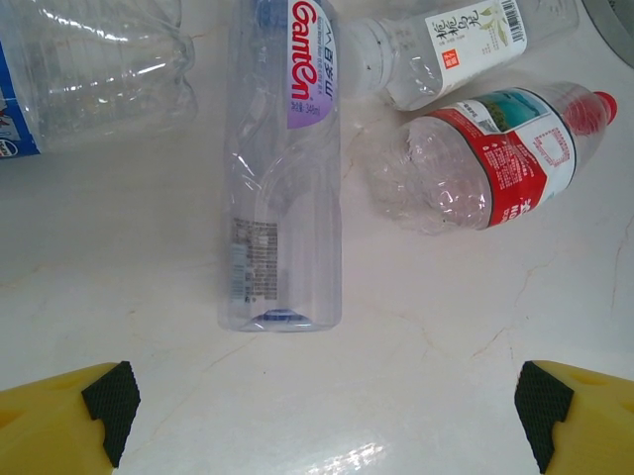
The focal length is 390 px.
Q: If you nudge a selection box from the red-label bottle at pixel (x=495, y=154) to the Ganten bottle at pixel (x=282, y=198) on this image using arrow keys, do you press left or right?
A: left
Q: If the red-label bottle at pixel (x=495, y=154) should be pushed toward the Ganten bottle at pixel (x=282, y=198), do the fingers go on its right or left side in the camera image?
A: right
